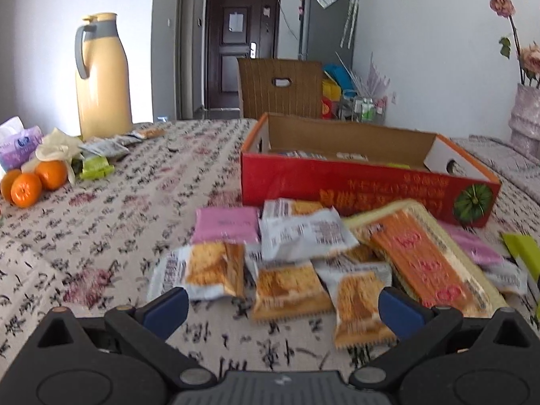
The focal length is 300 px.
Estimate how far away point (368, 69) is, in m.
2.323
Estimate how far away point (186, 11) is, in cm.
311.6
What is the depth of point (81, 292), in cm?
20.4
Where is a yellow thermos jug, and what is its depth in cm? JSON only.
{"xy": [100, 56], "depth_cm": 49.3}
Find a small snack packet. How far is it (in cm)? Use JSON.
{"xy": [319, 234], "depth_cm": 23.9}
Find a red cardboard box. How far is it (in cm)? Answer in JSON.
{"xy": [366, 166], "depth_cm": 30.1}
